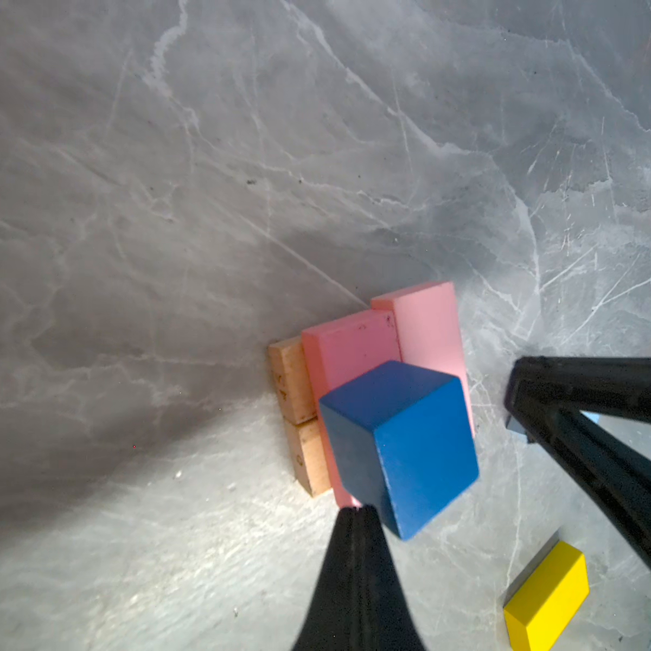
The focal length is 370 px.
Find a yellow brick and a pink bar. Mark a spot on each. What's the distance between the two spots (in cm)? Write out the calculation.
Yellow brick: pixel (546, 602), depth ≈ 20.5 cm
Pink bar: pixel (351, 344), depth ≈ 11.3 cm
Offset across the image ≈ 17.9 cm
Depth offset = 20.5 - 11.3 = 9.2 cm
Total distance = sqrt(offset across the image^2 + depth offset^2) = sqrt(17.9^2 + 9.2^2) = 20.1 cm
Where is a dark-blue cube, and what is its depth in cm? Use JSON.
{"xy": [394, 416], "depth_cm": 8.7}
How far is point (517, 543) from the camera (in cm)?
21.3
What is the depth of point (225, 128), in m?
0.12
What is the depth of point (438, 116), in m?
0.17
